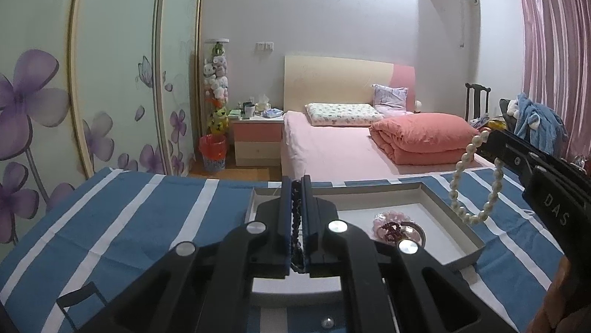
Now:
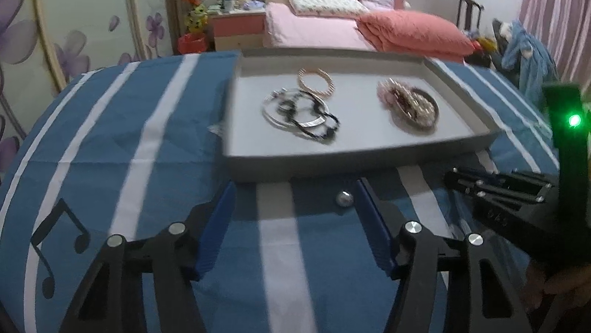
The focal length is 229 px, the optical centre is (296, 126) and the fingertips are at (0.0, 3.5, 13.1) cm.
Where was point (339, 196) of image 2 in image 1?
[324, 321]
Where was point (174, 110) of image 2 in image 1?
[196, 233]
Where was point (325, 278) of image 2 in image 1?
out of view
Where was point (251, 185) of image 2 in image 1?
[256, 308]
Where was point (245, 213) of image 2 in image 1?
[250, 328]
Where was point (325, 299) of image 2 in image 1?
out of view
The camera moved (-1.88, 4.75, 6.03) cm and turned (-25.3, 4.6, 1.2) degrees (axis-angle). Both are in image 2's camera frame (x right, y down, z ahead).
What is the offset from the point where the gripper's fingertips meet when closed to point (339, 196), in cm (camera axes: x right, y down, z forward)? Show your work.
Same point in image 1: (324, 321)
Lens distortion: too large to triangulate
Depth by eye ≈ 16.8 cm
Right of the camera ≈ 3.3 cm
Down from the camera ≈ 5.4 cm
Offset = (right, down, depth) - fingertips = (3.3, 5.4, 16.8) - (0.0, 3.5, 13.1) = (3.3, 1.9, 3.7) cm
Is that point where the fingertips would close? no
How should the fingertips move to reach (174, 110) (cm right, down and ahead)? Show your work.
Same point in image 1: (196, 233)
Lens distortion: too large to triangulate
Depth by eye ≈ 24.8 cm
Right of the camera ≈ -14.6 cm
Down from the camera ≈ -2.0 cm
Offset = (right, down, depth) - fingertips = (-14.6, -2.0, 24.8) - (0.0, 3.5, 13.1) = (-14.6, -5.5, 11.7) cm
Is that point where the fingertips would close? no
